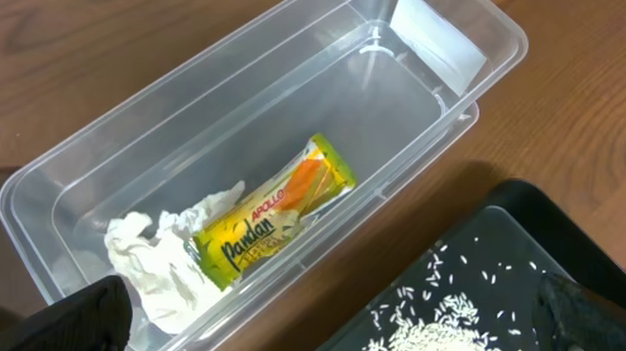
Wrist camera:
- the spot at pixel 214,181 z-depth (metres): 0.336
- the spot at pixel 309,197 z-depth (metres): 0.319
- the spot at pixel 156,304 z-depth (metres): 0.274
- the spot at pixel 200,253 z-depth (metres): 0.283
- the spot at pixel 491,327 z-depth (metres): 0.298
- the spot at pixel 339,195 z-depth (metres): 0.315
